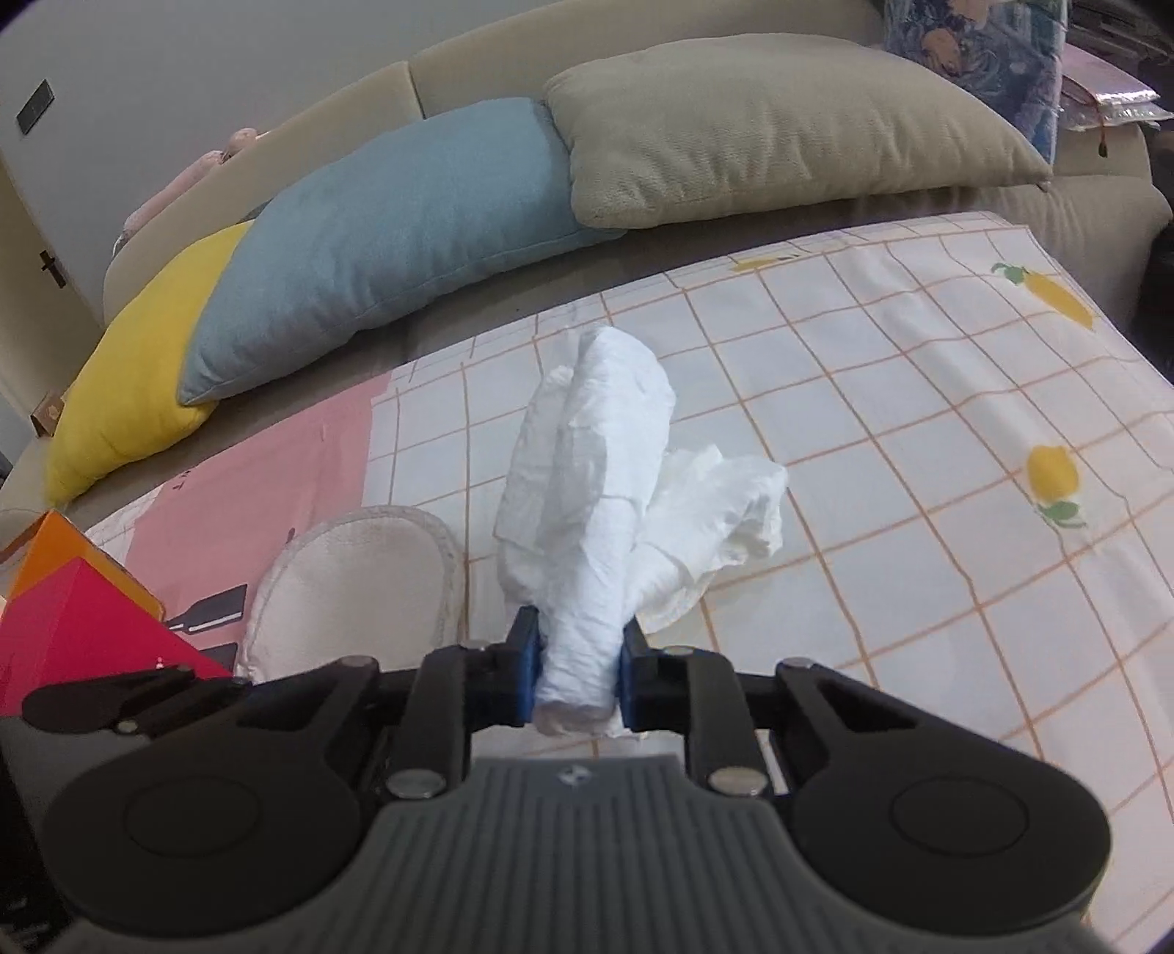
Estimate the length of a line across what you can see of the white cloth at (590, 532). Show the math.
Physical span ≈ 6.5 cm
Edges: (512, 460), (680, 616)
Span in pixels = √((680 − 512)² + (616 − 460)²) = 229 px
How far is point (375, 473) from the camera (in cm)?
32.0
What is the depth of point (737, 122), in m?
0.329
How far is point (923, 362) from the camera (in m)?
0.244
